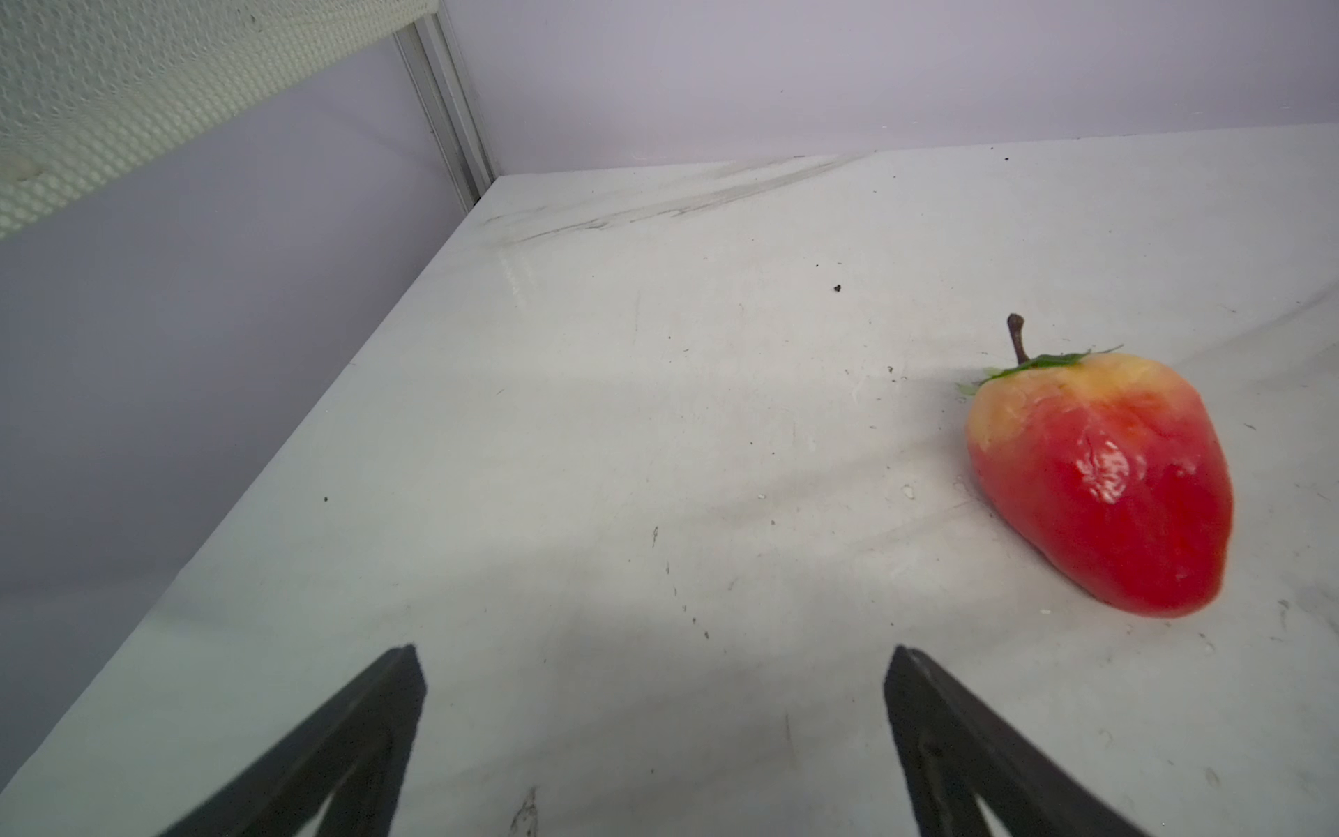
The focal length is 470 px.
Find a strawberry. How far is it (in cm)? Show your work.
Pixel: (1099, 466)
Edges: (1068, 576), (1142, 358)
Size in pixels = √((1142 - 1068)² + (576 - 358)²) = 230 px
Real size ≈ 6.4 cm
Depth = focal length × real size / size in pixels = 470 × 6.4 / 230 = 13.1 cm
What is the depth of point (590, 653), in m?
0.157
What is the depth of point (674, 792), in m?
0.130
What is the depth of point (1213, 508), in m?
0.126
